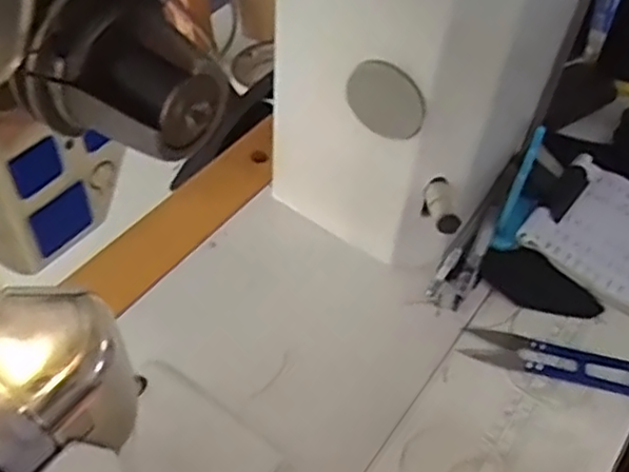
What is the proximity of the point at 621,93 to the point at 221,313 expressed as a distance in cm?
40.0

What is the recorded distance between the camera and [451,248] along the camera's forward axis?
477 mm

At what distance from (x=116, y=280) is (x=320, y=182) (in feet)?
0.667

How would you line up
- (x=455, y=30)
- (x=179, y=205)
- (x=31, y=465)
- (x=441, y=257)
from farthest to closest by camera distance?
(x=179, y=205) → (x=441, y=257) → (x=455, y=30) → (x=31, y=465)

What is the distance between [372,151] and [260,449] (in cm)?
18.6

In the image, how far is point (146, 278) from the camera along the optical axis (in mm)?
574

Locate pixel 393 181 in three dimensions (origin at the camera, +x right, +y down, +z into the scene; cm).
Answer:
(4.9, -3.4, 43.6)

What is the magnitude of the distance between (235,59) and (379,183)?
28.6 centimetres

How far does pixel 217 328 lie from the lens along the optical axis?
44.5 centimetres

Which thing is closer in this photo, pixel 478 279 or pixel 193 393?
pixel 193 393

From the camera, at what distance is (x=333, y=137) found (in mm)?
437

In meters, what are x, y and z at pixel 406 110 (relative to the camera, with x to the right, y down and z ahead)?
(0.050, -0.069, 0.381)

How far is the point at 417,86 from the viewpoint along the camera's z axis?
0.369m

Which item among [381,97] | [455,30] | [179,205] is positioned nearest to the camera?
[455,30]

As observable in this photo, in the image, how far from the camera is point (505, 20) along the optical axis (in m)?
0.345

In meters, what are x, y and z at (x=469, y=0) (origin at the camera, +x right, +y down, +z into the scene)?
(0.073, -0.110, 0.326)

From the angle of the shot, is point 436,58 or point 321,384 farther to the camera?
point 321,384

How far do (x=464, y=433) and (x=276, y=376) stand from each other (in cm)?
11.5

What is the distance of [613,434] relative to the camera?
1.300 ft

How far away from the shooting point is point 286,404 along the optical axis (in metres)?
0.410

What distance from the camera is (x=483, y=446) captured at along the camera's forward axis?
399 mm

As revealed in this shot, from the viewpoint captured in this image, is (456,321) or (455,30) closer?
(455,30)

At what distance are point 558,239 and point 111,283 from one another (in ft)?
1.133
